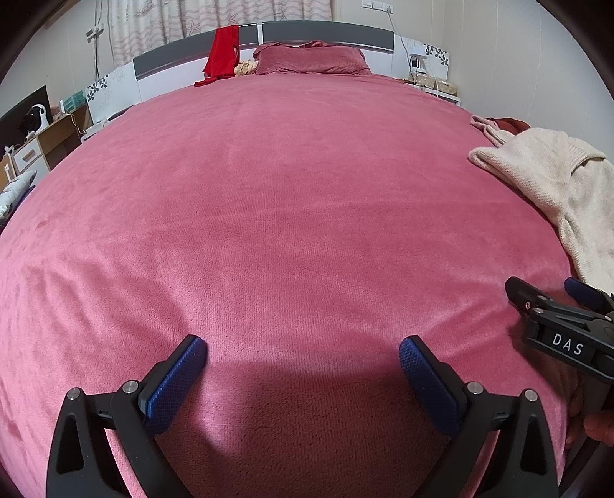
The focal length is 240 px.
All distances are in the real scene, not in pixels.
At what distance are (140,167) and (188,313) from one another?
22.8 centimetres

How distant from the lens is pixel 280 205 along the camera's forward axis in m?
0.16

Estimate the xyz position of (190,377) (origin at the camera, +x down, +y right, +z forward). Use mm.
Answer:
(43, -44, 79)

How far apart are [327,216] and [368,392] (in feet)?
0.35

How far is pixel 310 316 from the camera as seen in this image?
106 mm

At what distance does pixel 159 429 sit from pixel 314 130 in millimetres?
302

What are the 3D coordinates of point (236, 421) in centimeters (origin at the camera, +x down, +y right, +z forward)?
(6.1, -2.6, 7.7)

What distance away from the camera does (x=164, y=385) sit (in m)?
0.06

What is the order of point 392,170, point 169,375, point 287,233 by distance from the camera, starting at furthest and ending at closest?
point 392,170 → point 287,233 → point 169,375

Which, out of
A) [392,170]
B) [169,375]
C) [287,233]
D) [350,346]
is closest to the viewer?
[169,375]

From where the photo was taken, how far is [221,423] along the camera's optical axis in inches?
2.97

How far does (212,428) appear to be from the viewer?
7.4 centimetres

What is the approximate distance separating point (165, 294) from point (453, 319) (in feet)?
0.50

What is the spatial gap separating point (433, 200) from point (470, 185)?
0.248ft

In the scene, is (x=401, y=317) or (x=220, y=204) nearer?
(x=401, y=317)

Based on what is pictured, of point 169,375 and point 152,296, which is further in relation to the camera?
point 152,296

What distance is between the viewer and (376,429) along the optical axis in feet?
0.24

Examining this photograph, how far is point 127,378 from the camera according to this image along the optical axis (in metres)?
0.08

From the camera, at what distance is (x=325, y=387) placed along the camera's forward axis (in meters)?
0.09

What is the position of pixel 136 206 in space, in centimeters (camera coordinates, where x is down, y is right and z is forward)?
(-5.3, -14.7, 16.7)

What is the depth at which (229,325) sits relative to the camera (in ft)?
0.34

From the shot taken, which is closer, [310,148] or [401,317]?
[401,317]

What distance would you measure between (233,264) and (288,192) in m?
0.07
